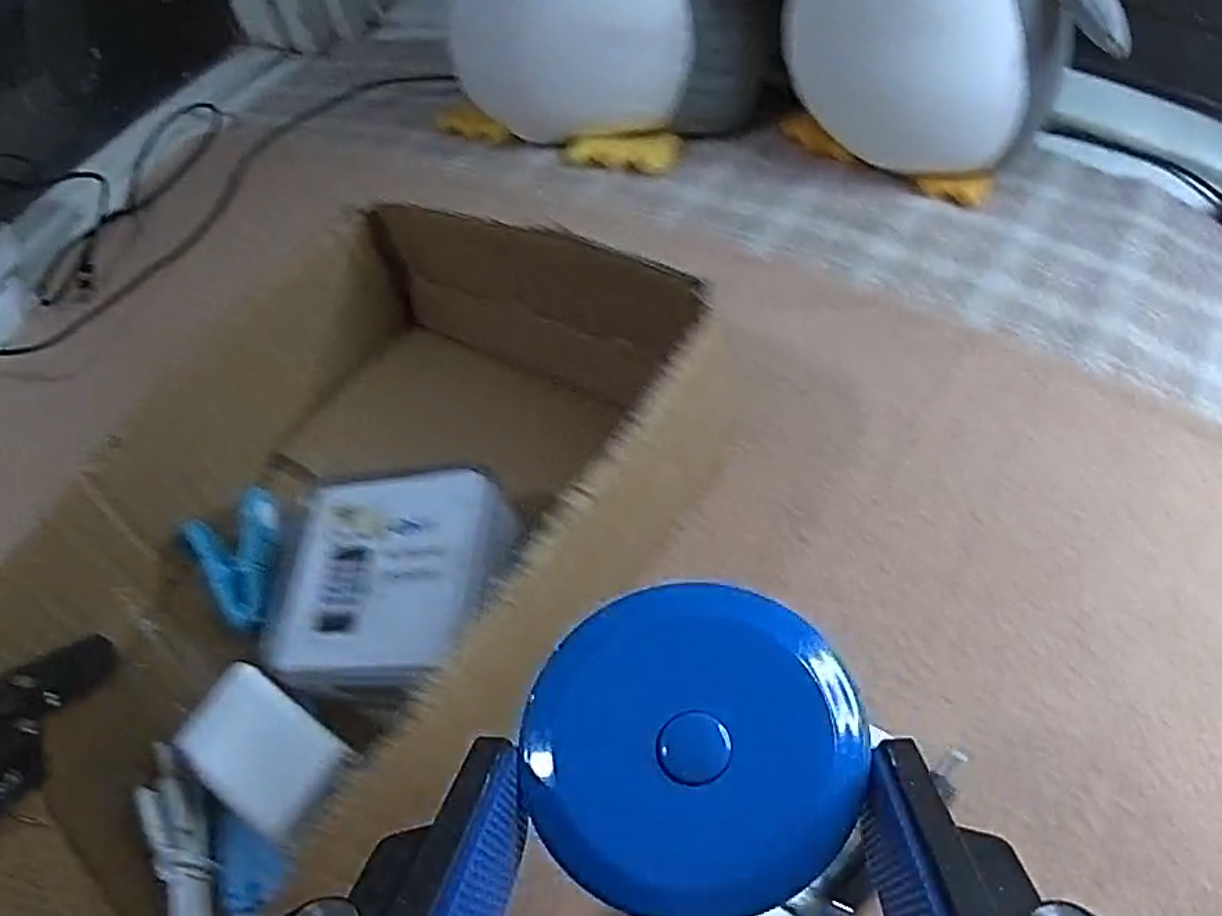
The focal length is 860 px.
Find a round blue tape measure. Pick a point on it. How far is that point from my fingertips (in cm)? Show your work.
Where the fingertips would meet: pixel (697, 773), depth ≈ 12.9 cm
Round blue tape measure: pixel (689, 736), depth ≈ 11.4 cm
Forward = object depth - fingertip depth = 11.4 - 12.9 = -1.5 cm
Right of the fingertips ≈ -0.1 cm
Down from the fingertips ≈ -1.0 cm
Total distance = √(forward² + right² + down²) = √((-1.5)² + (-0.1)² + (-1.0)²) = 1.8 cm
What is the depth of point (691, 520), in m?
0.270
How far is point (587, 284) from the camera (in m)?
0.264
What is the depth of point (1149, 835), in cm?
19.5
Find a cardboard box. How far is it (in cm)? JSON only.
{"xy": [551, 361], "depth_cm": 30.1}
